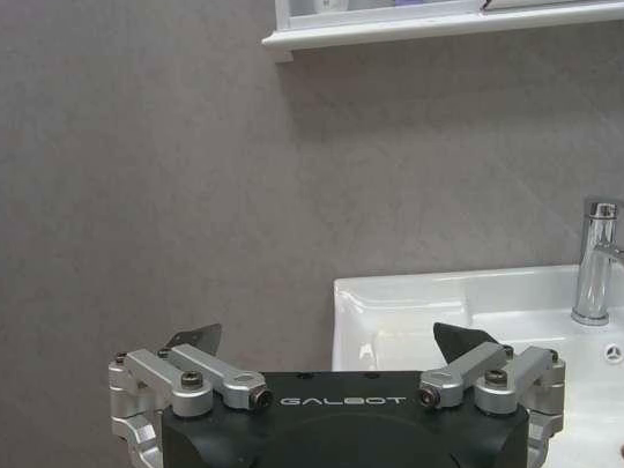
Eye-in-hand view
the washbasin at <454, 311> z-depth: 738 mm
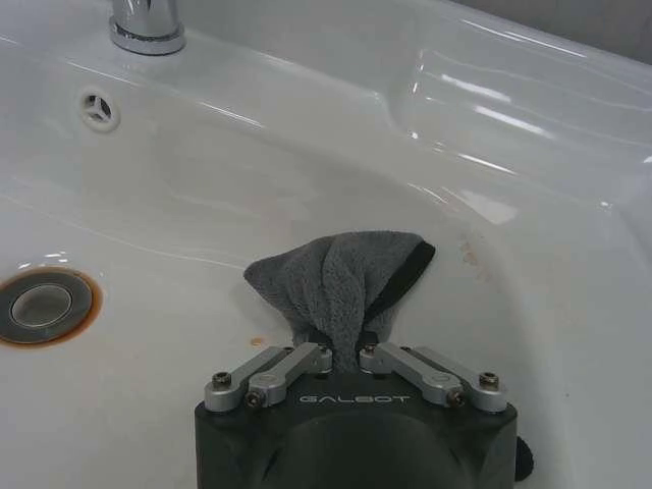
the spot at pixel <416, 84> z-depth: 282 mm
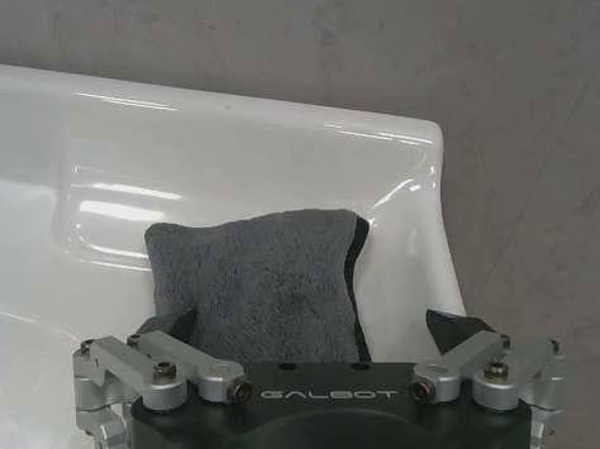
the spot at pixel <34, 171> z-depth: 297 mm
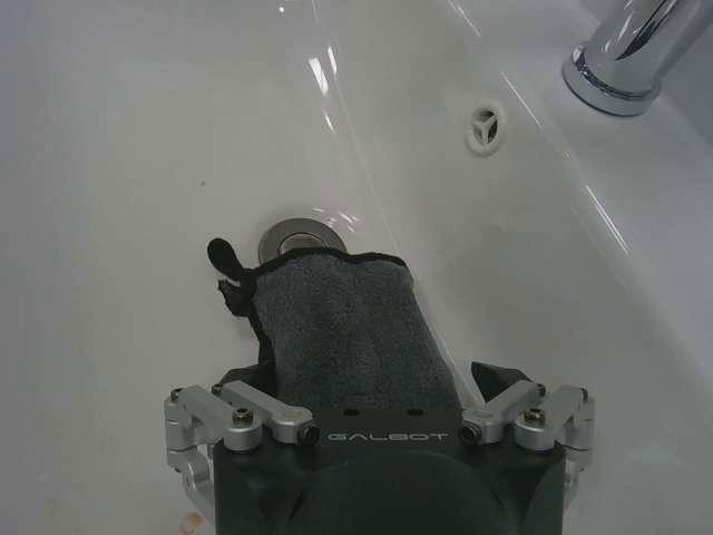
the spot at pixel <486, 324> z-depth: 230 mm
